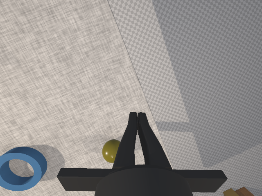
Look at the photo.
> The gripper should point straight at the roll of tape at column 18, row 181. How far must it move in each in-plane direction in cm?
left 31 centimetres; down 25 centimetres
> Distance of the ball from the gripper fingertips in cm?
18 centimetres
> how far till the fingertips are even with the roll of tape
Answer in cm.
4 centimetres
